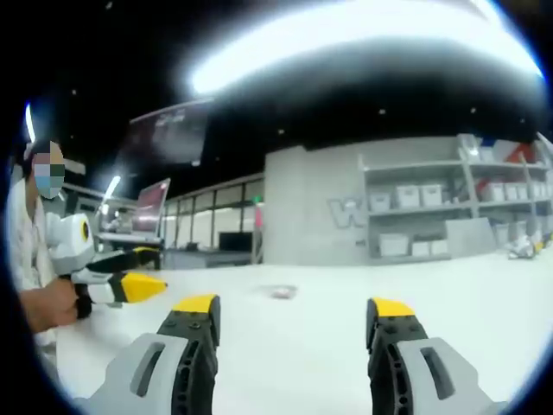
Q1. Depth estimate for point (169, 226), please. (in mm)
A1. 4944 millimetres

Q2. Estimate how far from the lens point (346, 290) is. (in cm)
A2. 47.0 centimetres

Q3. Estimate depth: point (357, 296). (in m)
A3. 0.407 metres

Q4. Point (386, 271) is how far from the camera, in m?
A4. 0.742 metres

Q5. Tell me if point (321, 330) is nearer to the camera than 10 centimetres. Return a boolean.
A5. false

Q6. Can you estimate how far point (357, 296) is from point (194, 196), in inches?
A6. 211.6 inches

